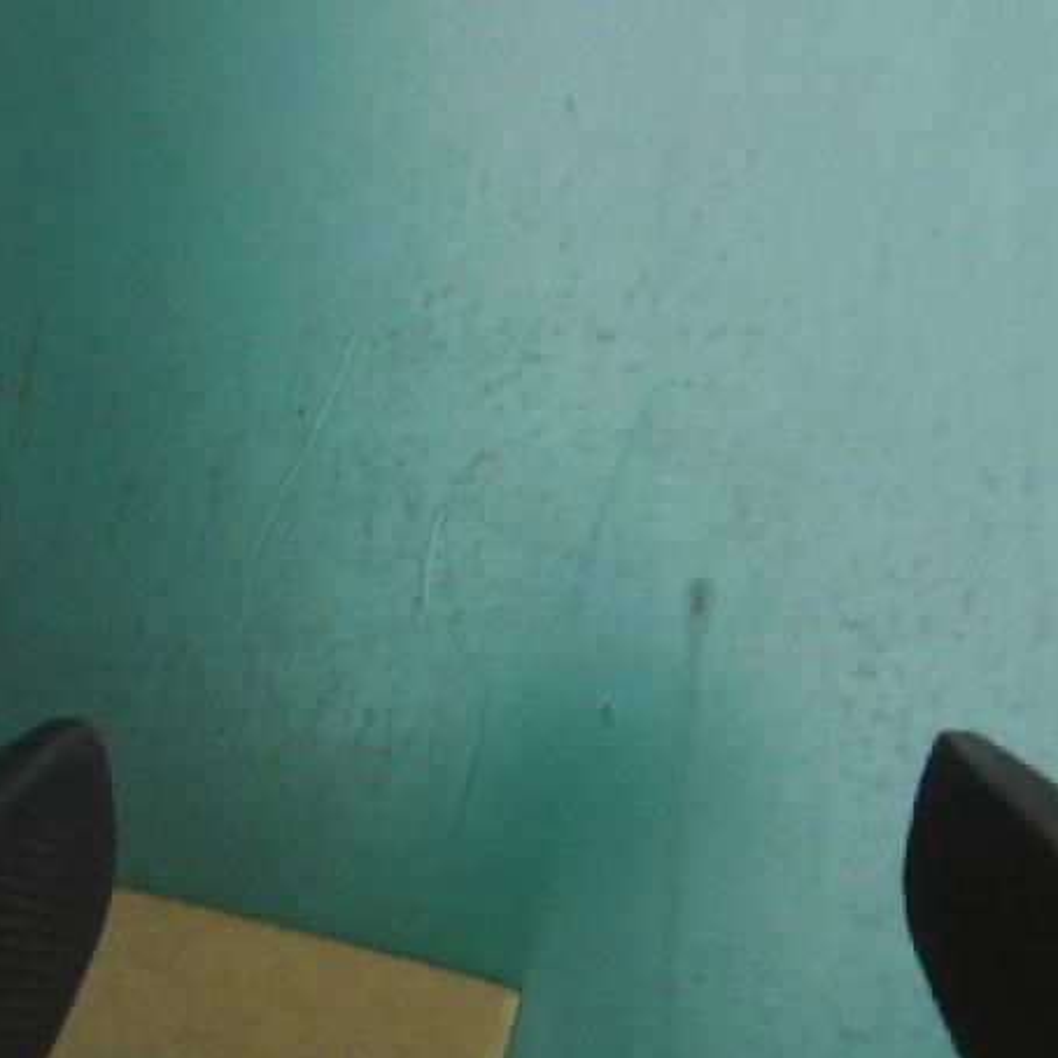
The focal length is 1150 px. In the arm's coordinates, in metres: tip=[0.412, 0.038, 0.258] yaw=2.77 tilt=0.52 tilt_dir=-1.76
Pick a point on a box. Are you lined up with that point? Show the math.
Box: at (273, 1014)
Where the gripper would land: (573, 729)
Offset right in the picture ≈ -0.074 m
Offset up in the picture ≈ -0.071 m
Picture right, in the arm's axes = (cos(yaw), sin(yaw)) = (cos(2.77), sin(2.77)) = (-0.932, 0.363)
Picture up, in the arm's axes = (-sin(yaw), cos(yaw)) = (-0.363, -0.932)
Move = offset right * picture right + offset up * picture up = -0.074 * (-0.932, 0.363) + (-0.071) * (-0.363, -0.932) = (0.095, 0.039) m
Target = tip + move = (0.412, 0.038) + (0.095, 0.039) = (0.507, 0.077) m
Length of the move = sqrt(0.095^2 + 0.039^2) = 0.103 m
Lined up (within 0.02 m)? 0.103 >= 0.02, so no
